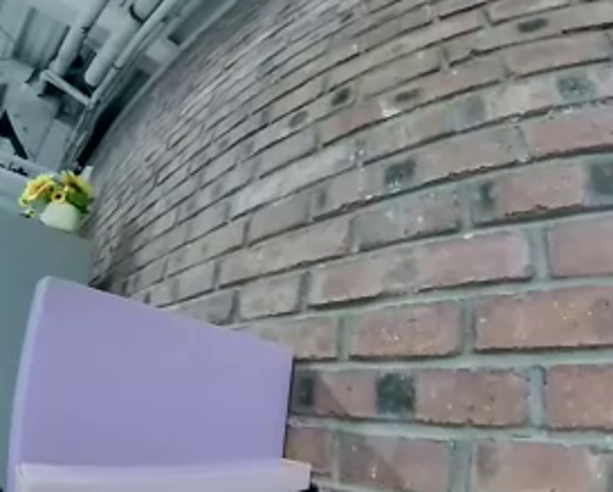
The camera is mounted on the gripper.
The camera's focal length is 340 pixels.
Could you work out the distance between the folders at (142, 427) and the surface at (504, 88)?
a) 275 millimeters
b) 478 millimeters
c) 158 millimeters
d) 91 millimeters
b
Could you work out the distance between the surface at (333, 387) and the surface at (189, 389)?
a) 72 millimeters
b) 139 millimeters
b
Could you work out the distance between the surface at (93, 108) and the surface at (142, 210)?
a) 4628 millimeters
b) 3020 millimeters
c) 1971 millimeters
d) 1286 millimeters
d
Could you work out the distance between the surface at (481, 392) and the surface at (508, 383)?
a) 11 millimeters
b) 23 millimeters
b
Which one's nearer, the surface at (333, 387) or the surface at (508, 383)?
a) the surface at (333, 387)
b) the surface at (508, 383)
b
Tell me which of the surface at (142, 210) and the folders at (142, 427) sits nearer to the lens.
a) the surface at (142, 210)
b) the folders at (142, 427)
b
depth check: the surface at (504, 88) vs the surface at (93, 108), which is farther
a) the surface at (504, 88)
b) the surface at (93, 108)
b
